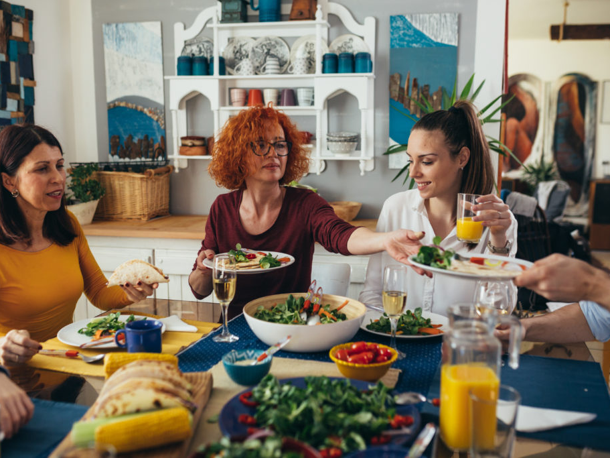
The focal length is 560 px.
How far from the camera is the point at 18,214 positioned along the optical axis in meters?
1.87

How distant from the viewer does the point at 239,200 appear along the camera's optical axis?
2377 millimetres

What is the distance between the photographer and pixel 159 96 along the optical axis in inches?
151

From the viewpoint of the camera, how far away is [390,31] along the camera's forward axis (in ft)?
11.5

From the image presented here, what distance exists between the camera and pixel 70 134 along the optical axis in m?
3.95

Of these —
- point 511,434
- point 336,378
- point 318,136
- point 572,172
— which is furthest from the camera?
point 572,172

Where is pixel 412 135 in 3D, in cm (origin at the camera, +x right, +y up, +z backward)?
(42, 36, -218)

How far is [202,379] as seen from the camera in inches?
46.6

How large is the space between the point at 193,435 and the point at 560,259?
824mm

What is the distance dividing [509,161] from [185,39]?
614 centimetres

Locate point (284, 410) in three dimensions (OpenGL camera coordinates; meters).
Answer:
(-0.04, -0.32, -1.01)

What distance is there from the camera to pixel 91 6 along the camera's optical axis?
3.87m

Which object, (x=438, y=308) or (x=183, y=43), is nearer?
(x=438, y=308)

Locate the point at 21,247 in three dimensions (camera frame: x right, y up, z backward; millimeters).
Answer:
(-928, -61, -1852)

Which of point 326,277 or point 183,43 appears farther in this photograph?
point 183,43

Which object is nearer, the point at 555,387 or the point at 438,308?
the point at 555,387

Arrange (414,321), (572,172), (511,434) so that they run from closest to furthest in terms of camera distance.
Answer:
1. (511,434)
2. (414,321)
3. (572,172)

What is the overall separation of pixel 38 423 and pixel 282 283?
47.3 inches

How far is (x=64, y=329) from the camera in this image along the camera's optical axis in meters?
1.62

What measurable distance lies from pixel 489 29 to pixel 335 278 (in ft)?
6.74

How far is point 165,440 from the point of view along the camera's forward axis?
37.8 inches

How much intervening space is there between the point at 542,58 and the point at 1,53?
7.23 meters

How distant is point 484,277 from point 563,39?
7.00 meters
